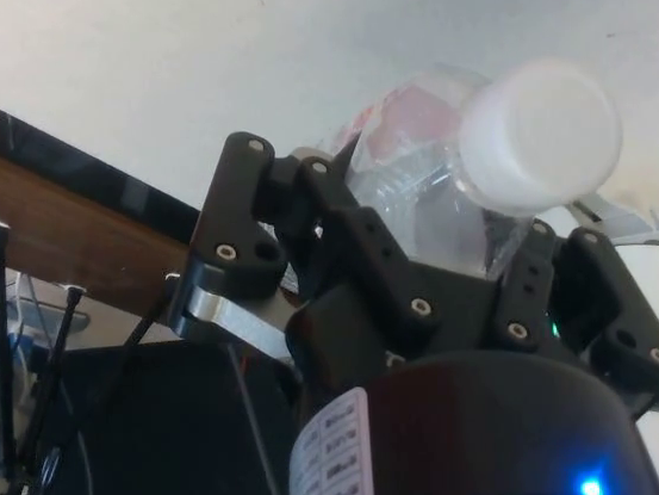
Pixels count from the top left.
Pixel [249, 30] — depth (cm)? 47 centimetres
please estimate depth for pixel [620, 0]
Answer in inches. 16 inches
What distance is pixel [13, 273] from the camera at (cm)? 130 centimetres
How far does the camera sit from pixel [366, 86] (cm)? 51 centimetres
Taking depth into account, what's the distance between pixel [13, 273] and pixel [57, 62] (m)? 0.86 metres
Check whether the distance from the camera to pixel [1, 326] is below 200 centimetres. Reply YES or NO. YES
